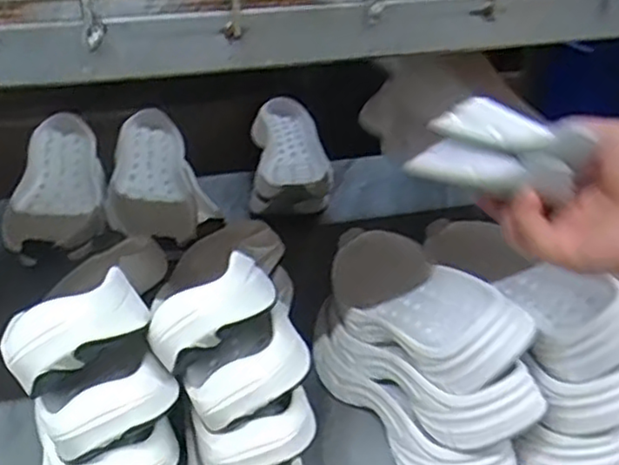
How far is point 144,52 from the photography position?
31.8 centimetres

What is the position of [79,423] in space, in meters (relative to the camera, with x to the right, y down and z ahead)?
(-0.142, 0.118, 0.415)

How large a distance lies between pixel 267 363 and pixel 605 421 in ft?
0.877

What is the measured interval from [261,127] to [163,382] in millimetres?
638

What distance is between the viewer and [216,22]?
1.054 ft

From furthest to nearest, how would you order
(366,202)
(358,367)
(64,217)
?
(366,202)
(64,217)
(358,367)

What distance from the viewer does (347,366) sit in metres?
0.619

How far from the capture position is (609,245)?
14.74 inches

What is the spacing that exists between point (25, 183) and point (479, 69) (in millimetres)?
643

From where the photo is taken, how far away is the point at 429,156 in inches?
17.01

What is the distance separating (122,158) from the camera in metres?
0.944

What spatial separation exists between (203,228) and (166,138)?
30.5 cm

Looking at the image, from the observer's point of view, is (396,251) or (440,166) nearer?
(440,166)

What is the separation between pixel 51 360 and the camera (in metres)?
0.388

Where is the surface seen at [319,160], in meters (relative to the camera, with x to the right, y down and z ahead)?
(0.014, -0.103, 0.984)

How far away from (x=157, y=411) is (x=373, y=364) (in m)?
0.217

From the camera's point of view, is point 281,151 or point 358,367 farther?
point 281,151

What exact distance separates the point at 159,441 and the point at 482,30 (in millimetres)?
330

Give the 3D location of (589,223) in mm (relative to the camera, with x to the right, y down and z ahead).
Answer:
(159, -5, 399)

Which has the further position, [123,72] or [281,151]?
[281,151]

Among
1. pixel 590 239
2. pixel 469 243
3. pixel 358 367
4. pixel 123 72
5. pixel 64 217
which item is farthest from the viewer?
pixel 64 217

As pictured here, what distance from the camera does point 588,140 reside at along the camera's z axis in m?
0.386

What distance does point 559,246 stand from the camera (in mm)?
401
